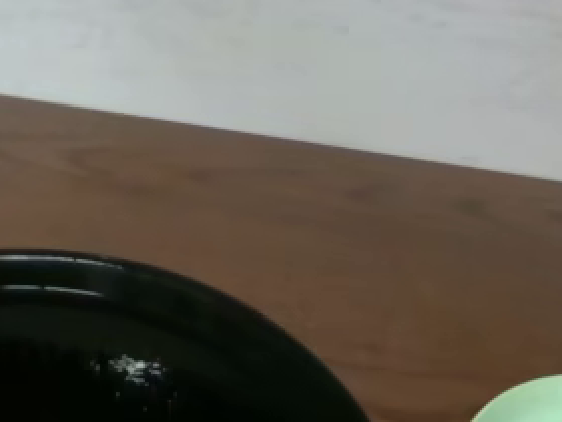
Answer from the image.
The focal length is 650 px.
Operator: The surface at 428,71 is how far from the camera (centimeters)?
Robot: 58.3 centimetres
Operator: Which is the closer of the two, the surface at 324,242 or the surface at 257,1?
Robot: the surface at 324,242
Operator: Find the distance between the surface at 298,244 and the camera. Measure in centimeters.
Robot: 46.7 centimetres
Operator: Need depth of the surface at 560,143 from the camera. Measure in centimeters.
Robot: 60.2 centimetres
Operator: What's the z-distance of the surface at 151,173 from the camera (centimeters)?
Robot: 53.1 centimetres
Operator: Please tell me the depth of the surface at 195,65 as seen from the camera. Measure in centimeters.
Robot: 59.9 centimetres
